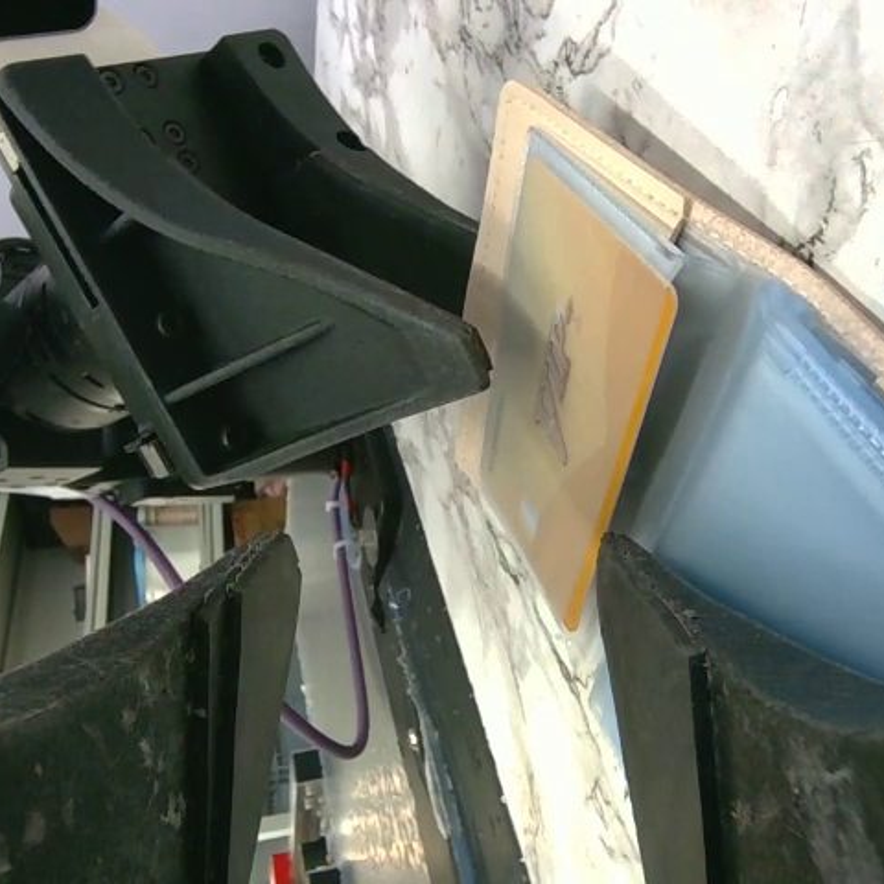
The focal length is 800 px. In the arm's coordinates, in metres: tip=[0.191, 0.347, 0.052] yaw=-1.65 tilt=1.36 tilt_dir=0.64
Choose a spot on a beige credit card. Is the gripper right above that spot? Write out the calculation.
Beige credit card: pixel (590, 304)
Spot straight below the gripper: (642, 535)
Gap right in the image ~ 0.009 m (measured parallel to the ground, though from here the point appears left of the landing spot)
Gap up in the image ~ 0.045 m
Image right, in the arm's axes = (cos(yaw), sin(yaw)) = (cos(-1.65), sin(-1.65)) = (-0.079, -0.997)
Image up, in the arm's axes = (-sin(yaw), cos(yaw)) = (0.997, -0.079)
Move = gap right * image right + gap up * image up = 0.009 * (-0.079, -0.997) + 0.045 * (0.997, -0.079) = (0.044, -0.013) m
Target = tip + move = (0.191, 0.347) + (0.044, -0.013) = (0.235, 0.334) m
Length of the move = sqrt(0.044**2 + (-0.013)**2) = 0.046 m
Lined up (within 0.02 m)? 0.046 >= 0.02, so no
